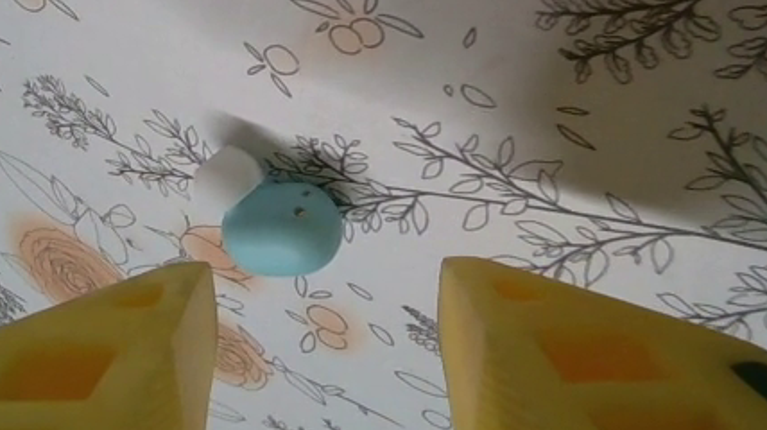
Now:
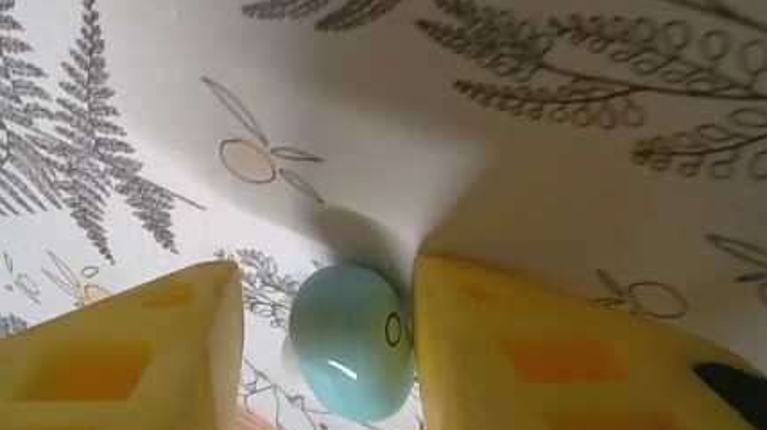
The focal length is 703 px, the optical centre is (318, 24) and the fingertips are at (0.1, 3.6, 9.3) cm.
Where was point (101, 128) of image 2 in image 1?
out of view
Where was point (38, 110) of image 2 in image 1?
out of view
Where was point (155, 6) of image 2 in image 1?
out of view
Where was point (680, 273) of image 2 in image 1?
[286, 33]
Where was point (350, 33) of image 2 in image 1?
out of view
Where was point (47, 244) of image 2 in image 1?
out of view
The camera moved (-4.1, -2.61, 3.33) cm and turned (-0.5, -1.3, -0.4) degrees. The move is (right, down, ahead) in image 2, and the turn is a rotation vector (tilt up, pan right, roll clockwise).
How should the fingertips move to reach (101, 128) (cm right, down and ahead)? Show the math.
Same point in image 1: out of view, so can't triangulate
Estimated depth ≈ 10.8 cm
Right of the camera = (x - centre x) · depth / focal length = (101 - 318) · 10.8 / 703 = -3.3 cm
Down from the camera = (y - centre y) · depth / focal length = (128 - 24) · 10.8 / 703 = 1.6 cm
Offset = (right, down, depth) - fingertips = (-3.3, 1.6, 10.8) - (0.1, 3.6, 9.3) = (-3.4, -2.0, 1.5) cm
Between the fingers? no
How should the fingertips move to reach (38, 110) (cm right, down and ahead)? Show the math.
Same point in image 1: out of view, so can't triangulate
Estimated depth ≈ 11.3 cm
Right of the camera = (x - centre x) · depth / focal length = (38 - 318) · 11.3 / 703 = -4.5 cm
Down from the camera = (y - centre y) · depth / focal length = (110 - 24) · 11.3 / 703 = 1.4 cm
Offset = (right, down, depth) - fingertips = (-4.5, 1.4, 11.3) - (0.1, 3.6, 9.3) = (-4.6, -2.2, 2.0) cm
Between the fingers? no
